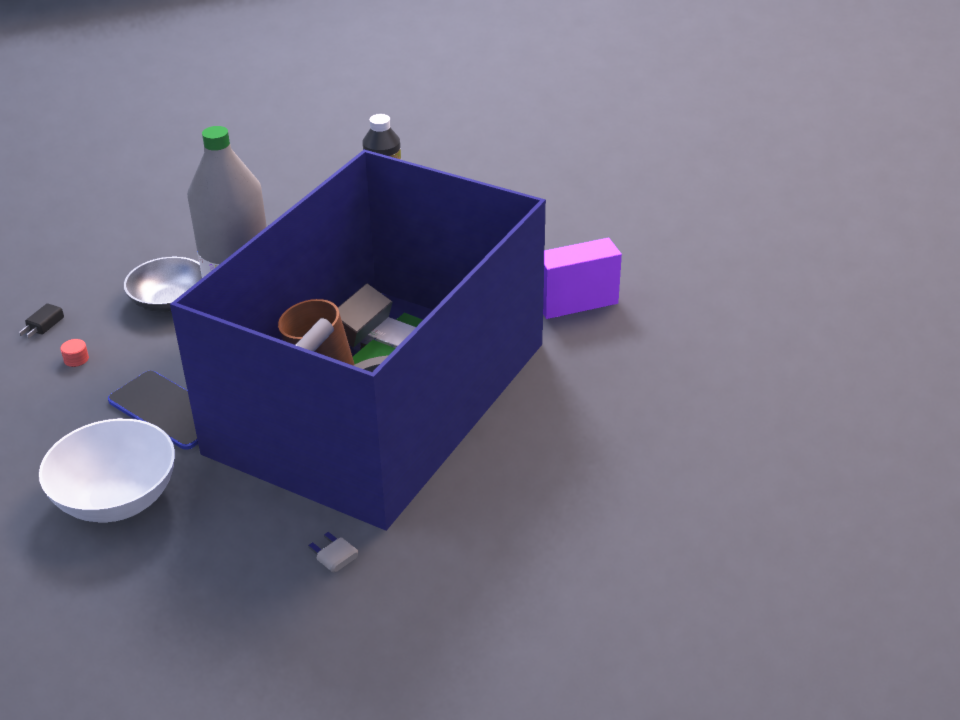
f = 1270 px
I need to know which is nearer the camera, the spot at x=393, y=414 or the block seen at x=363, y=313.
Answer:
spot at x=393, y=414
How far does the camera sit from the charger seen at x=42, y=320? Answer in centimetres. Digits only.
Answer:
168
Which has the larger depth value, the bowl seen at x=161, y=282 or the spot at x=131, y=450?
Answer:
bowl seen at x=161, y=282
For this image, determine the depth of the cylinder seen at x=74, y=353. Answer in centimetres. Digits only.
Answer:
162
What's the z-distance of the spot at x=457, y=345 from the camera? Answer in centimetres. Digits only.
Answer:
142
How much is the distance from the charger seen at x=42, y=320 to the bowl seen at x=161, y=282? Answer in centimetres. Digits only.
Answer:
17
